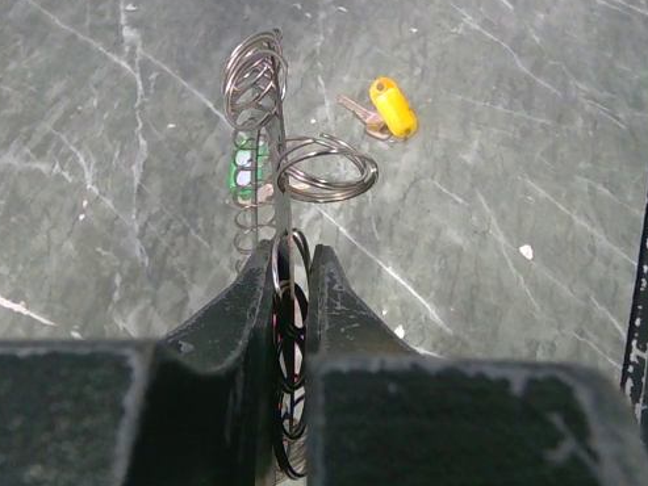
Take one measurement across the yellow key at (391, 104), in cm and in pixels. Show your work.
Real size ≈ 4.8 cm
Opposite edges: (376, 79), (409, 134)
Size in the image = √((409 − 376)² + (134 − 79)²) = 64 px
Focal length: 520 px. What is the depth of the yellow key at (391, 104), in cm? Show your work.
Depth = focal length × real size ÷ size in the image = 520 × 4.8 ÷ 64 = 39.0 cm
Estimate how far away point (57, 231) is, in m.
0.345
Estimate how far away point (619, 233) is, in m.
0.357
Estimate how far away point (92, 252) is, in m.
0.338
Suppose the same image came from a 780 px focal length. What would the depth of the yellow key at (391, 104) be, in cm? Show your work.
Depth = focal length × real size ÷ size in the image = 780 × 4.8 ÷ 64 = 58.5 cm
